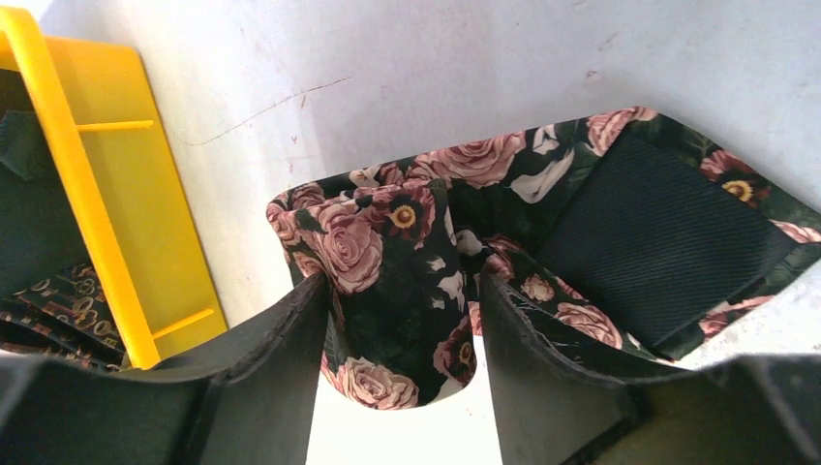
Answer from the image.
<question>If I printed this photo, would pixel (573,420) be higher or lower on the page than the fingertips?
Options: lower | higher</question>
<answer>lower</answer>
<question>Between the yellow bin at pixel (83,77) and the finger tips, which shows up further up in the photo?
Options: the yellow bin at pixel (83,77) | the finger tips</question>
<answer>the yellow bin at pixel (83,77)</answer>
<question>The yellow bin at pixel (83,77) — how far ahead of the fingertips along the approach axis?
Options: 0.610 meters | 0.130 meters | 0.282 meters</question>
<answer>0.130 meters</answer>
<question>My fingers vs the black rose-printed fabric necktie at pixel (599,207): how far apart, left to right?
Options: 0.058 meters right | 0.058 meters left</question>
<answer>0.058 meters right</answer>
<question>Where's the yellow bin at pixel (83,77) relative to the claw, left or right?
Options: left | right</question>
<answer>left</answer>
